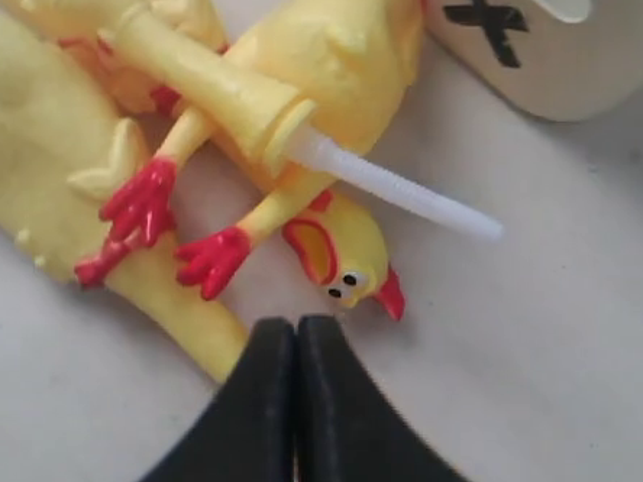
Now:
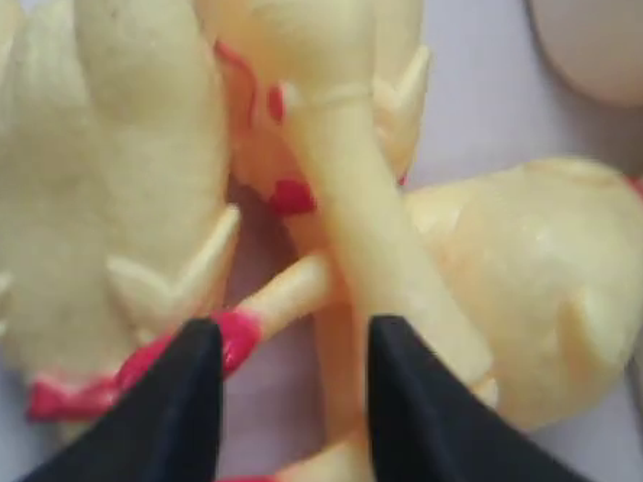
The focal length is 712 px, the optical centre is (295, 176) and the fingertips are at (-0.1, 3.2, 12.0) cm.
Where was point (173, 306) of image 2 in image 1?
[115, 177]
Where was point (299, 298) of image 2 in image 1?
[188, 136]
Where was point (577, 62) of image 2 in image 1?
out of view
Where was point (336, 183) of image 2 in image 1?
[160, 61]
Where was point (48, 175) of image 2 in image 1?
[5, 160]
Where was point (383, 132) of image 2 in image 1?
[184, 27]
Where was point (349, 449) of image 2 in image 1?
[278, 195]
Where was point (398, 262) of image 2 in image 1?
[216, 76]
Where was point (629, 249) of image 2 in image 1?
out of view
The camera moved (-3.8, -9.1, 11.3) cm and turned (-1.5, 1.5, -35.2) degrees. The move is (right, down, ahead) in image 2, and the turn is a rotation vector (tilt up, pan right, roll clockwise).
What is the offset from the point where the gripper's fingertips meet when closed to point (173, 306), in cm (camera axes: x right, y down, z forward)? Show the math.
In image 1: (115, 177)
Lens distortion: small
Without the rotation = (115, 177) rotated by (1.5, -1.5, 35.2) degrees = (134, 49)
Parallax in y = 49 - 306 = -257 px
Pixels from centre = 49 - 176 = -127 px
Depth = (focal length * move down - pixels from centre * move ahead) / parallax = (712 * (-9.1) - (-127) * 11.3) / (-257) = (-6479.2 - (-1435.1)) / (-257) = -5044.1 / (-257) = 19.6 cm
Right of the camera = (x - centre x) * depth / focal length = (173 - 295) * 19.6 / 712 = -3.4 cm
Down from the camera = (y - centre y) * depth / focal length = (306 - 176) * 19.6 / 712 = 3.6 cm
From the fingertips = (right, down, depth) - fingertips = (-3.4, 3.6, 19.6) - (-0.1, 3.2, 12.0) = (-3.3, 0.4, 7.6) cm
Is that point where the fingertips would close? no
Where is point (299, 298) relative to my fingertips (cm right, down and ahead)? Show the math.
In image 1: (188, 136)
Lens distortion: small
Without the rotation = (188, 136) rotated by (1.5, -1.5, 35.2) degrees = (218, 58)
Parallax in y = 58 - 298 = -240 px
Pixels from centre = 58 - 176 = -118 px
Depth = (focal length * move down - pixels from centre * move ahead) / parallax = (712 * (-9.1) - (-118) * 11.3) / (-240) = (-6479.2 - (-1333.4)) / (-240) = -5145.8 / (-240) = 21.4 cm
Right of the camera = (x - centre x) * depth / focal length = (299 - 295) * 21.4 / 712 = 0.1 cm
Down from the camera = (y - centre y) * depth / focal length = (298 - 176) * 21.4 / 712 = 3.7 cm
From the fingertips = (right, down, depth) - fingertips = (0.1, 3.7, 21.4) - (-0.1, 3.2, 12.0) = (0.2, 0.5, 9.4) cm
Is that point where the fingertips would close? no
